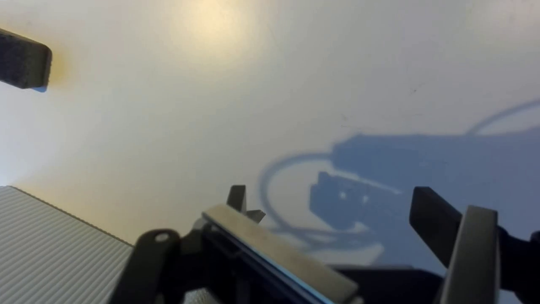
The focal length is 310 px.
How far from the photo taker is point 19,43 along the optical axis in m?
0.283

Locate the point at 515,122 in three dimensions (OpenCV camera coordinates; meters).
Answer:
(0.191, -0.024, 0.242)

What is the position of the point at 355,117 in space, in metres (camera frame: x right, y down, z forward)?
(0.070, -0.030, 0.258)

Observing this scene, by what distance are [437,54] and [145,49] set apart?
0.239 m

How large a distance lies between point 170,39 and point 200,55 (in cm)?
2.9

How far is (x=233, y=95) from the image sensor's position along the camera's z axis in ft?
0.882

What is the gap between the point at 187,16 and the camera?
0.256m

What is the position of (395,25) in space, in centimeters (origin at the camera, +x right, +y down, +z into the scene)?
(9.4, -9.7, 23.4)

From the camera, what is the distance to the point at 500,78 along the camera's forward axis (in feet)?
0.771

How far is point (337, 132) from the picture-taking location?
26.4 cm

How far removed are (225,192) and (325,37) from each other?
0.538ft

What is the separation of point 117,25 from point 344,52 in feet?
0.638

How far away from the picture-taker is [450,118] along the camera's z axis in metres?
0.248

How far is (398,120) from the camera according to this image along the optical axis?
0.253 m

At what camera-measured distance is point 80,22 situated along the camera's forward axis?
0.896 feet

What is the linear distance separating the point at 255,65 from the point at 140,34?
0.104 metres

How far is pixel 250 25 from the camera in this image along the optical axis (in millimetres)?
250

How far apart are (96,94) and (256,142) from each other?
0.519 ft
